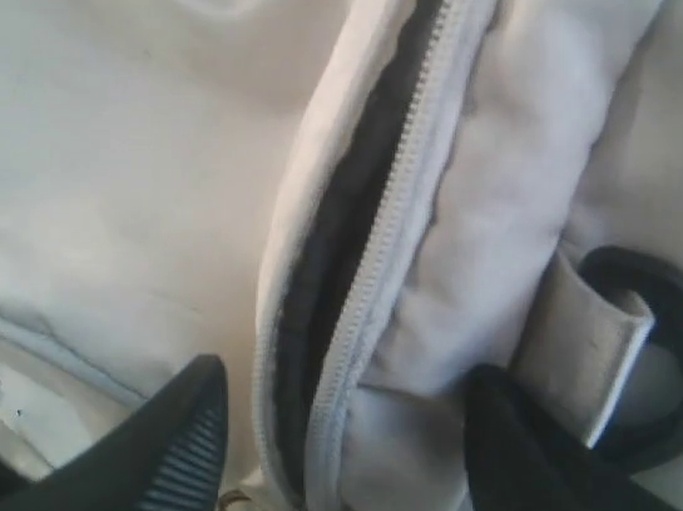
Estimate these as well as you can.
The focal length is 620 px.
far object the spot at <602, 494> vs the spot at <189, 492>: the spot at <189, 492>
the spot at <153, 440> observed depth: 8.6 cm
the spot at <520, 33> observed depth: 9.1 cm
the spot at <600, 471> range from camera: 8.2 cm
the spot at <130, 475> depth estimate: 7.7 cm
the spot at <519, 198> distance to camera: 10.0 cm
